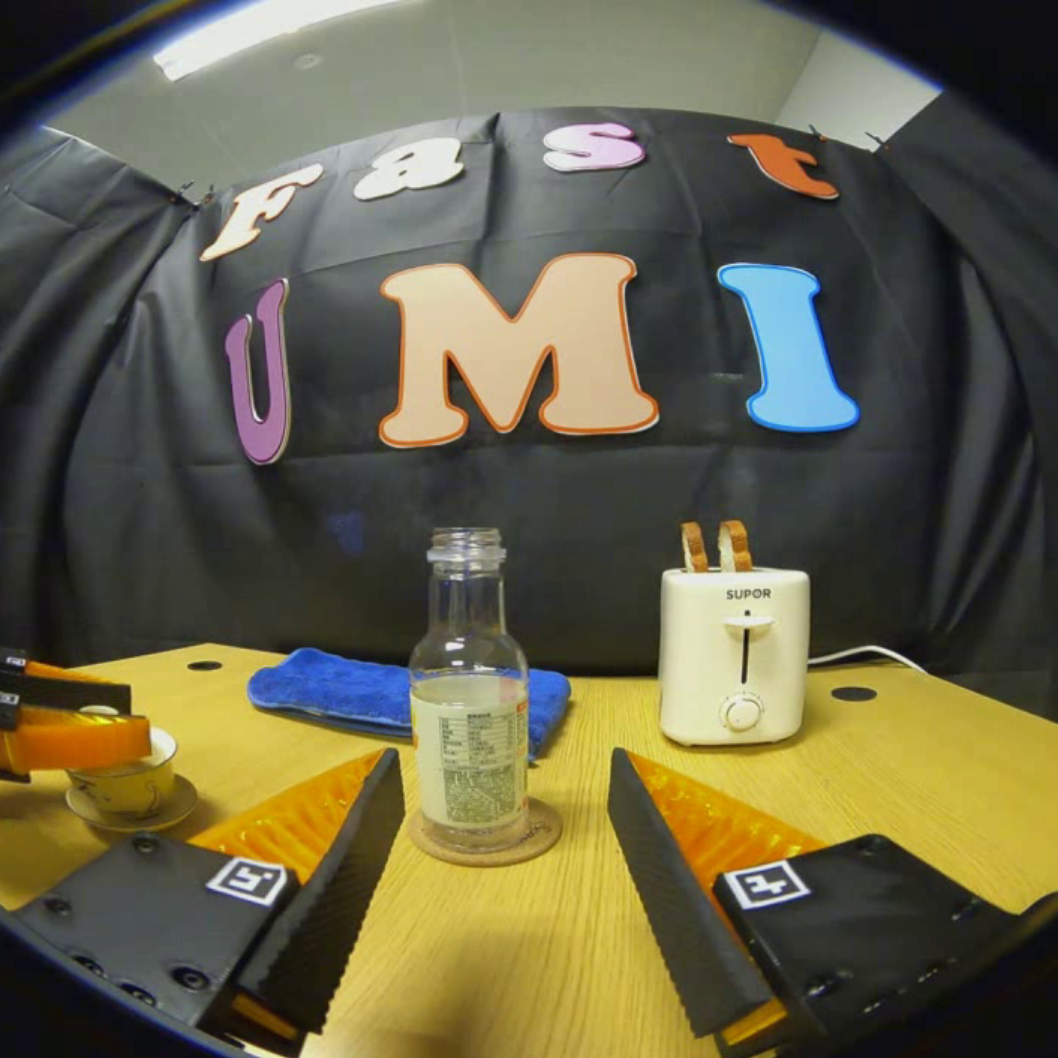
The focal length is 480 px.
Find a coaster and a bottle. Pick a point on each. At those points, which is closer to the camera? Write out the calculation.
Coaster: at (541, 829), depth ≈ 24.2 cm
Bottle: at (468, 661), depth ≈ 21.9 cm
Compare the depths: 21.9 < 24.2
Answer: bottle
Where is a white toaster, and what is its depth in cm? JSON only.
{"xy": [735, 616], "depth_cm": 34.1}
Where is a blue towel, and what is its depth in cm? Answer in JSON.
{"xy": [321, 687], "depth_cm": 43.2}
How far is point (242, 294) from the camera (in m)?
0.724
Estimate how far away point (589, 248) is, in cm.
57.0
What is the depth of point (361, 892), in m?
0.082
